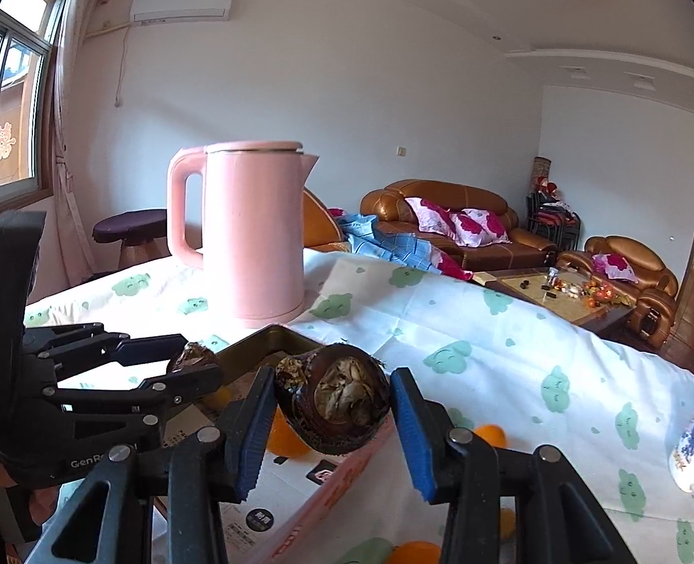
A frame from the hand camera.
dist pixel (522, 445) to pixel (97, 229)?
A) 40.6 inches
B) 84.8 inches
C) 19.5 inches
B
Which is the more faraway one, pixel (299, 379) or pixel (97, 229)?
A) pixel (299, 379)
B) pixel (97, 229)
B
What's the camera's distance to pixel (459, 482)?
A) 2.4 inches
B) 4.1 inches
A
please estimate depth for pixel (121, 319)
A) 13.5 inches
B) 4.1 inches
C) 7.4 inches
A
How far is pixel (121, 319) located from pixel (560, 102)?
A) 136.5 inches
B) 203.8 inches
B
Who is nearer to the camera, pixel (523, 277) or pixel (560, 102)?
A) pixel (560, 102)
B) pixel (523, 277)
B
